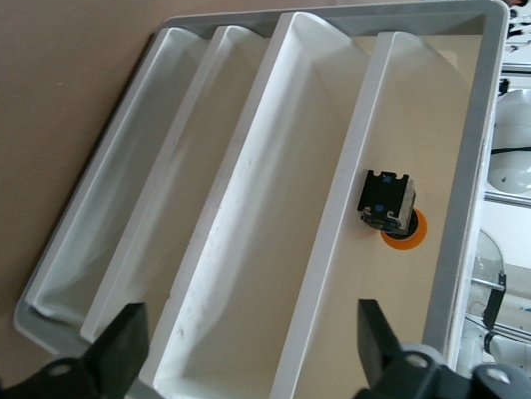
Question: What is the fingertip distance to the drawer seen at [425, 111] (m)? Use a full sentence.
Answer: The gap between the jaw tips and the drawer seen at [425, 111] is about 0.221m.

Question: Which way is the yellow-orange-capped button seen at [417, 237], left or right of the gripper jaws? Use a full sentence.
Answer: Aligning the TCP with the yellow-orange-capped button seen at [417, 237] requires a shift to the right.

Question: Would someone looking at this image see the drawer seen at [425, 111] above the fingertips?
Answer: Yes.

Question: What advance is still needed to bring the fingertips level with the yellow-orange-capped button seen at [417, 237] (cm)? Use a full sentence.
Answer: The axial distance from the jaws to the yellow-orange-capped button seen at [417, 237] is 13.5cm.

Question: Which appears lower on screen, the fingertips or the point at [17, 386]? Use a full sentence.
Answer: The point at [17, 386] is lower in the image.

